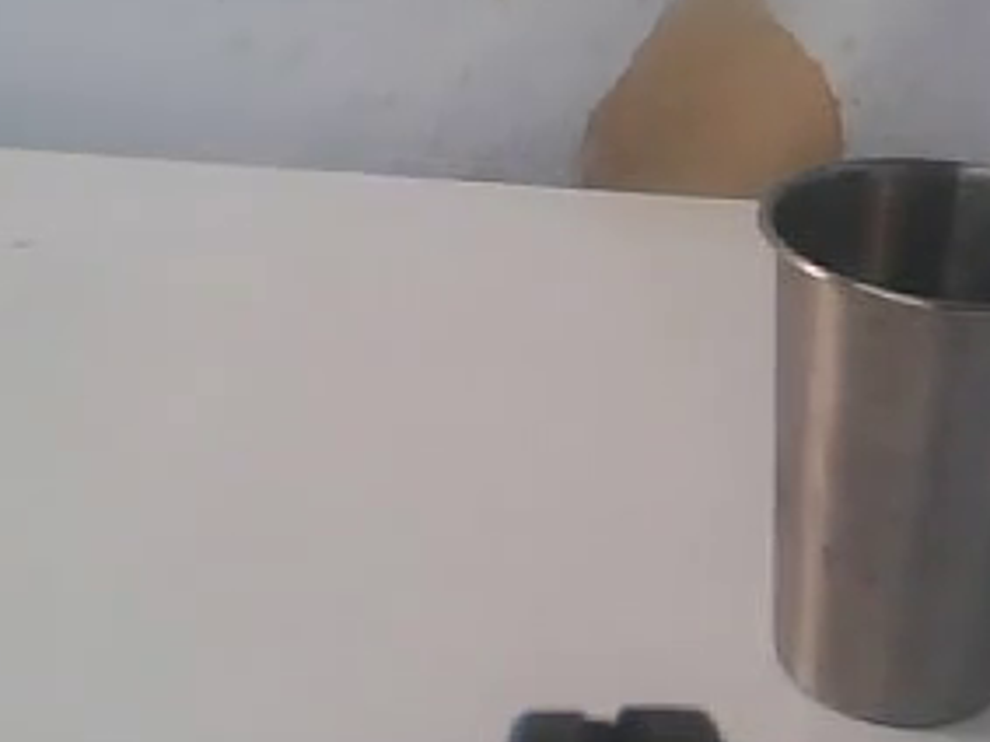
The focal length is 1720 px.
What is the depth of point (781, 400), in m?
0.401
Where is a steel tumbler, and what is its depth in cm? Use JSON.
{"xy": [939, 442], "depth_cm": 36.9}
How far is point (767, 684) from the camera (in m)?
0.426
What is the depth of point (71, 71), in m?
0.744
